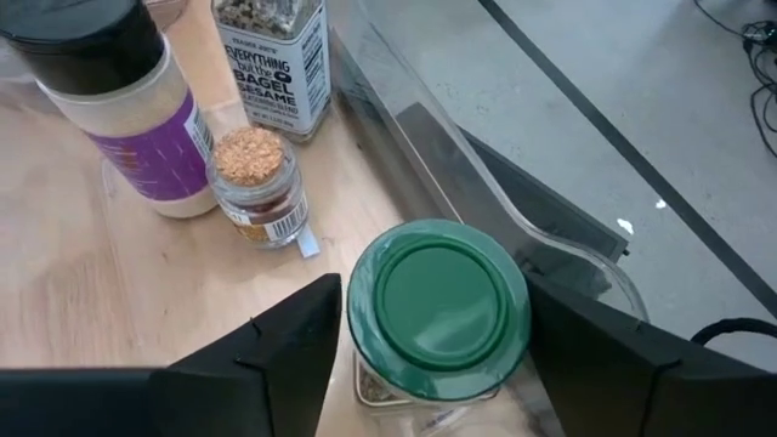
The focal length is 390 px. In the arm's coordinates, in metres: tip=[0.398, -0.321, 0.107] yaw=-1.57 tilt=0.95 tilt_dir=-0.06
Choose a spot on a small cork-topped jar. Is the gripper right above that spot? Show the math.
Small cork-topped jar: at (254, 182)
Spot straight below the gripper: (428, 286)
Gap right in the picture ≈ -0.067 m
Gap up in the picture ≈ 0.063 m
Picture right, in the arm's axes = (cos(yaw), sin(yaw)) = (cos(-1.57), sin(-1.57)) = (0.001, -1.000)
Picture up, in the arm's axes = (-sin(yaw), cos(yaw)) = (1.000, 0.001)
Move = gap right * picture right + gap up * picture up = -0.067 * (0.001, -1.000) + 0.063 * (1.000, 0.001) = (0.063, 0.067) m
Goal = tip + move = (0.398, -0.321) + (0.063, 0.067) = (0.461, -0.254) m
Distance to move = sqrt(0.063^2 + 0.067^2) = 0.092 m
Lined up (within 0.02 m)? 0.092 >= 0.02, so no
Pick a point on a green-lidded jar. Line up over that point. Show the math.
Green-lidded jar: at (438, 302)
Spot straight below the gripper: (428, 286)
Gap right in the picture ≈ -0.001 m
Gap up in the picture ≈ -0.012 m
Picture right, in the arm's axes = (cos(yaw), sin(yaw)) = (cos(-1.57), sin(-1.57)) = (0.001, -1.000)
Picture up, in the arm's axes = (-sin(yaw), cos(yaw)) = (1.000, 0.001)
Move = gap right * picture right + gap up * picture up = -0.001 * (0.001, -1.000) + (-0.012) * (1.000, 0.001) = (-0.012, 0.001) m
Goal = tip + move = (0.398, -0.321) + (-0.012, 0.001) = (0.386, -0.320) m
Distance to move = sqrt((-0.012)^2 + 0.001^2) = 0.012 m
Lined up before moving (within 0.02 m)? 0.012 < 0.02, so yes
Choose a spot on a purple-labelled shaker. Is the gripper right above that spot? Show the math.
Purple-labelled shaker: at (122, 109)
Spot straight below the gripper: (428, 286)
Gap right in the picture ≈ -0.111 m
Gap up in the picture ≈ 0.070 m
Picture right, in the arm's axes = (cos(yaw), sin(yaw)) = (cos(-1.57), sin(-1.57)) = (0.001, -1.000)
Picture up, in the arm's axes = (-sin(yaw), cos(yaw)) = (1.000, 0.001)
Move = gap right * picture right + gap up * picture up = -0.111 * (0.001, -1.000) + 0.070 * (1.000, 0.001) = (0.070, 0.111) m
Goal = tip + move = (0.398, -0.321) + (0.070, 0.111) = (0.468, -0.210) m
Distance to move = sqrt(0.070^2 + 0.111^2) = 0.131 m
Lined up (within 0.02 m)? 0.131 >= 0.02, so no
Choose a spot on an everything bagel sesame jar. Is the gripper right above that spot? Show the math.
Everything bagel sesame jar: at (273, 61)
Spot straight below the gripper: (428, 286)
Gap right in the picture ≈ -0.066 m
Gap up in the picture ≈ 0.124 m
Picture right, in the arm's axes = (cos(yaw), sin(yaw)) = (cos(-1.57), sin(-1.57)) = (0.001, -1.000)
Picture up, in the arm's axes = (-sin(yaw), cos(yaw)) = (1.000, 0.001)
Move = gap right * picture right + gap up * picture up = -0.066 * (0.001, -1.000) + 0.124 * (1.000, 0.001) = (0.124, 0.066) m
Goal = tip + move = (0.398, -0.321) + (0.124, 0.066) = (0.522, -0.255) m
Distance to move = sqrt(0.124^2 + 0.066^2) = 0.140 m
Lined up (within 0.02 m)? 0.140 >= 0.02, so no
